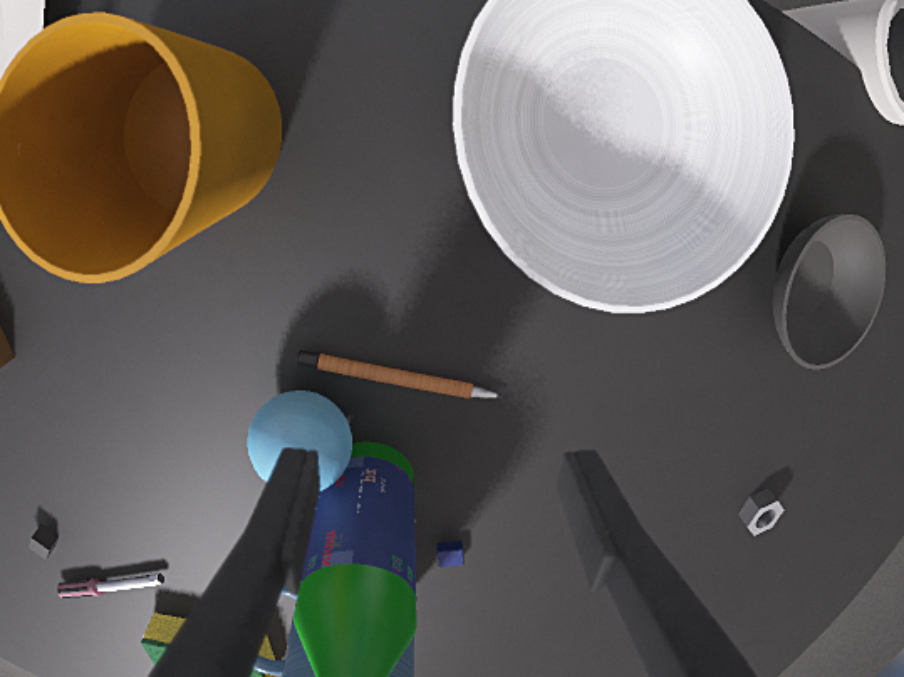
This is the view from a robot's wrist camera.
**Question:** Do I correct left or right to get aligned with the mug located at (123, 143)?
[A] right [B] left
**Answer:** [B]

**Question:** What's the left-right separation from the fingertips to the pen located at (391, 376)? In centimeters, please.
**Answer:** 1.5 centimeters left

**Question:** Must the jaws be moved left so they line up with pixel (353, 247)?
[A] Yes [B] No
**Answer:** [A]

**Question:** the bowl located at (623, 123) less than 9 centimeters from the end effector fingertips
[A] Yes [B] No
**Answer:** [B]

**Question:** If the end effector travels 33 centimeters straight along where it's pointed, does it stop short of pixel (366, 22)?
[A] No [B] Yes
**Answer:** [A]

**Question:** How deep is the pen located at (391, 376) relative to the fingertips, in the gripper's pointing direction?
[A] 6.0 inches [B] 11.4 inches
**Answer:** [A]

